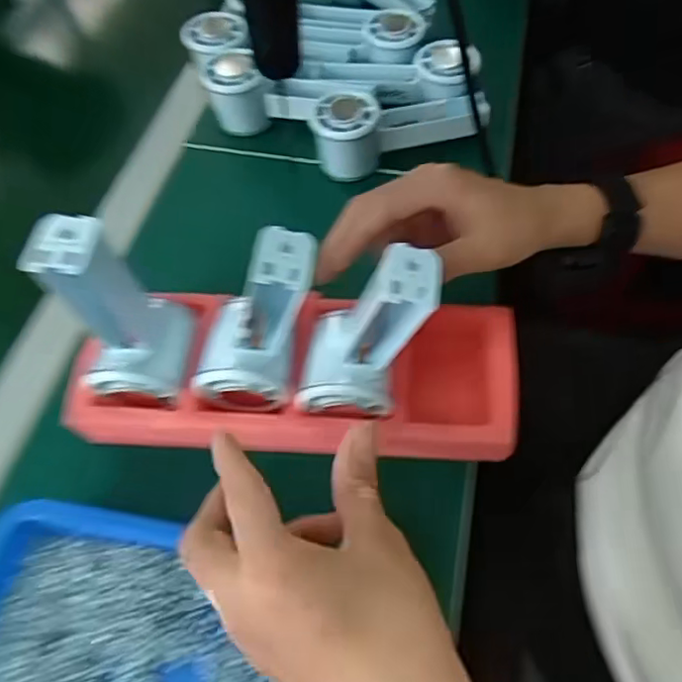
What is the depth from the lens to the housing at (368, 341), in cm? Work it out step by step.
Opposite edges: (411, 245), (333, 414)
Real size parallel to the image plane ~ 10.2 cm
Size in pixels = sqrt((411 - 333)**2 + (414 - 245)**2) = 186 px
Focal length ~ 580 px
Distance from the camera = focal length * real size / size in pixels = 580 * 10.2 / 186 = 31.8 cm
